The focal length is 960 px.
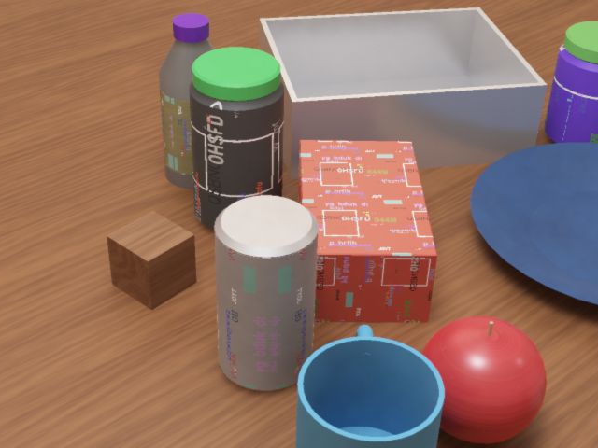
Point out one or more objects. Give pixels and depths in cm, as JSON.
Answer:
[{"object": "jar", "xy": [235, 129], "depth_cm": 74.0}, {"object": "can", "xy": [265, 290], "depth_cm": 60.1}]

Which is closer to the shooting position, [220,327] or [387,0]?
[220,327]

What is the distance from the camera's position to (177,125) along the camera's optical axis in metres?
0.825

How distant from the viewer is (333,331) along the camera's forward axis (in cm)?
70.9

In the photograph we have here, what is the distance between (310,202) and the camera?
2.406 feet

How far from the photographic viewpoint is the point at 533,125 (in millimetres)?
896

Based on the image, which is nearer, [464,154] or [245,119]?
[245,119]

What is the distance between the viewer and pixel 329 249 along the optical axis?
684mm

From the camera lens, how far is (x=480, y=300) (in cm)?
74.3

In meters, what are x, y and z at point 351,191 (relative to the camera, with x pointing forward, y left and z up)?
(0.747, -0.041, 0.025)

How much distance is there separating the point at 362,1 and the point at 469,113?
40.7 centimetres

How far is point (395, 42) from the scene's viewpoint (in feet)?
3.334

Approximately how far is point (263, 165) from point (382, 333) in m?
0.167

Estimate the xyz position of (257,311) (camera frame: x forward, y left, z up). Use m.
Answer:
(0.611, 0.026, -0.056)

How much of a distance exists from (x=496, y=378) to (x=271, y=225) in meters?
0.167

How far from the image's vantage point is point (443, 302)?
739mm

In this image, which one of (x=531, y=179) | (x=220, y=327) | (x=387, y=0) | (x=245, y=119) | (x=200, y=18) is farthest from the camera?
(x=387, y=0)

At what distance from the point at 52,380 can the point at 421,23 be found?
55.8 centimetres
